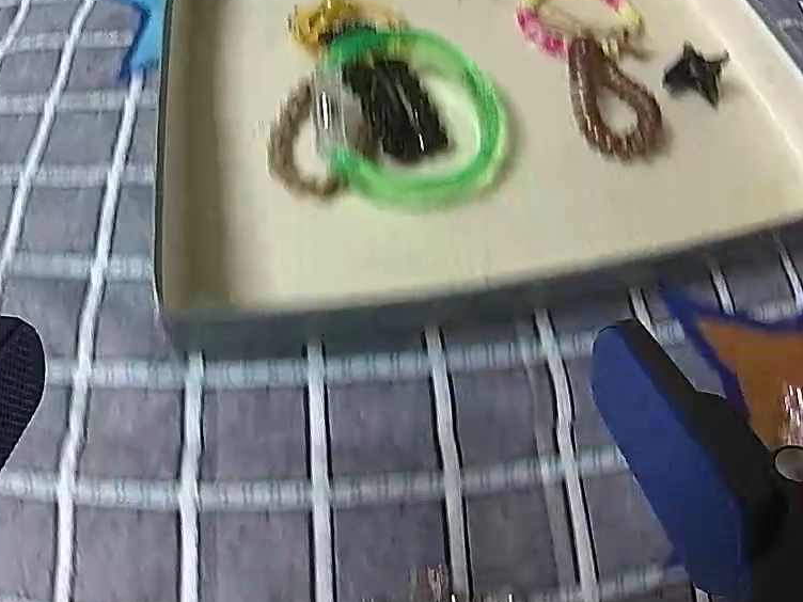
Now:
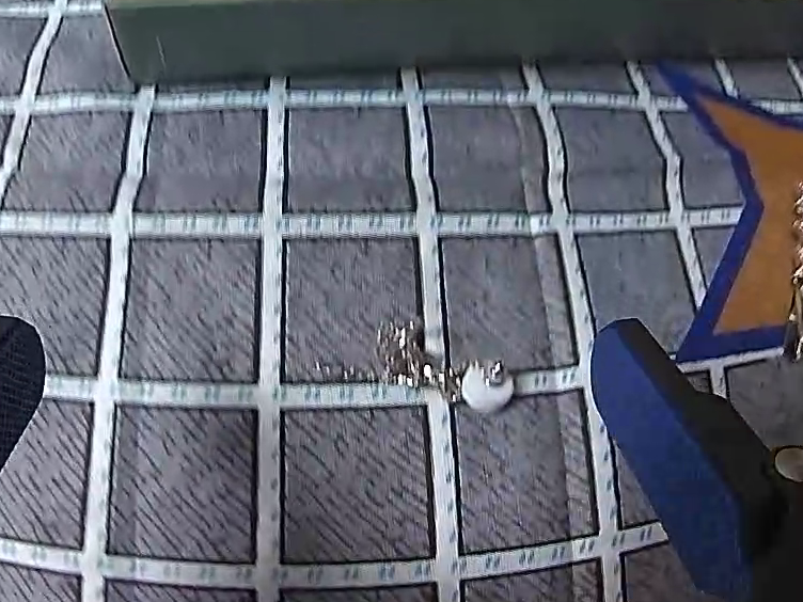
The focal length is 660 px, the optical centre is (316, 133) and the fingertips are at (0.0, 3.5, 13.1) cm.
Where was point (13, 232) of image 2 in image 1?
[89, 499]
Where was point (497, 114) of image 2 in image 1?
[512, 375]
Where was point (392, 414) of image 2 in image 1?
out of view
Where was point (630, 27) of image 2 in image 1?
[635, 271]
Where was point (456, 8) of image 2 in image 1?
[477, 292]
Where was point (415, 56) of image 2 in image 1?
[438, 318]
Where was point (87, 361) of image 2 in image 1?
out of view
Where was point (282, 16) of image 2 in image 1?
[320, 314]
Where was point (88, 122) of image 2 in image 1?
[144, 397]
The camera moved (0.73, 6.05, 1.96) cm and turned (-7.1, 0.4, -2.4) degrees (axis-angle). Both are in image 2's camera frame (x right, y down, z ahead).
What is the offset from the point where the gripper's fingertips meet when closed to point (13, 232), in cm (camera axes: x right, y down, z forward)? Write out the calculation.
Same point in image 1: (89, 499)
Lens distortion: too large to triangulate
Depth by eye ≈ 16.4 cm
Right of the camera ≈ -8.2 cm
Down from the camera ≈ 2.7 cm
Offset = (right, down, depth) - fingertips = (-8.2, 2.7, 16.4) - (0.0, 3.5, 13.1) = (-8.2, -0.8, 3.3) cm
Would closing now pinch that exact spot? no
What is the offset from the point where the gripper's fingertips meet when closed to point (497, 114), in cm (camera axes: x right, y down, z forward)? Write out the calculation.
Same point in image 1: (512, 375)
Lens distortion: too large to triangulate
Depth by eye ≈ 18.7 cm
Right of the camera ≈ 5.3 cm
Down from the camera ≈ -0.6 cm
Offset = (right, down, depth) - fingertips = (5.3, -0.6, 18.7) - (0.0, 3.5, 13.1) = (5.3, -4.1, 5.6) cm
Would closing now pinch that exact spot? no
